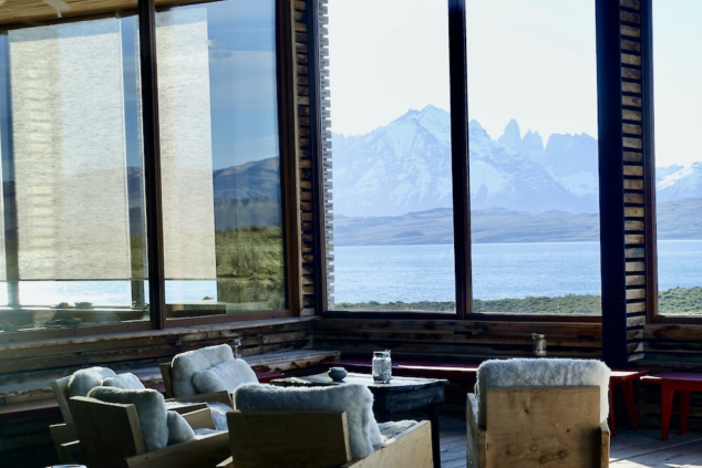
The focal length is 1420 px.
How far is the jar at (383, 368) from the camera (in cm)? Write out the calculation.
Opposite edges: (384, 350), (383, 383)
True size: about 19.2 cm
Size in pixels = sqrt((384 - 383)^2 + (383 - 350)^2) = 33 px
Depth = focal length * true size / size in pixels = 1420 * 19.2 / 33 = 826.2 cm
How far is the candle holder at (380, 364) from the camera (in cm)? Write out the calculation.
Opposite edges: (383, 350), (384, 383)
True size: about 19.1 cm
Size in pixels = sqrt((384 - 383)^2 + (383 - 350)^2) = 33 px
Depth = focal length * true size / size in pixels = 1420 * 19.1 / 33 = 821.9 cm
